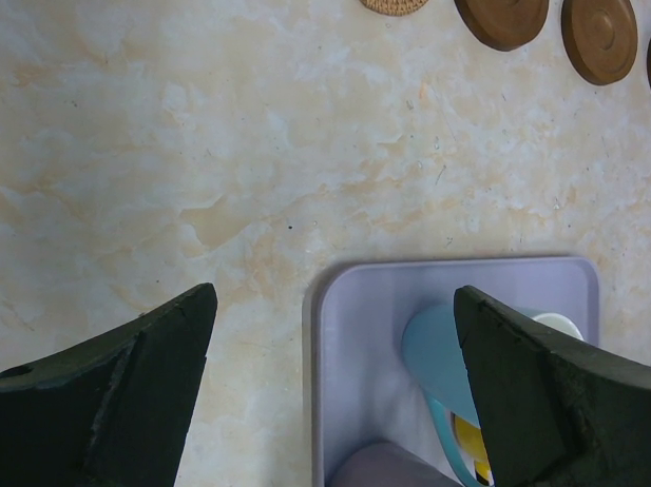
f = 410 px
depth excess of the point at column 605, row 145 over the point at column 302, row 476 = 0.140 metres.
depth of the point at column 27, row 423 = 0.061 metres.
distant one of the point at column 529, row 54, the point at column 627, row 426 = The point at column 529, row 54.
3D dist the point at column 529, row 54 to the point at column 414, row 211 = 0.201 metres.
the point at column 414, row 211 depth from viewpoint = 0.325 metres.
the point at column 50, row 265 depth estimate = 0.225 metres.
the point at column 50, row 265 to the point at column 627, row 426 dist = 0.256 metres.
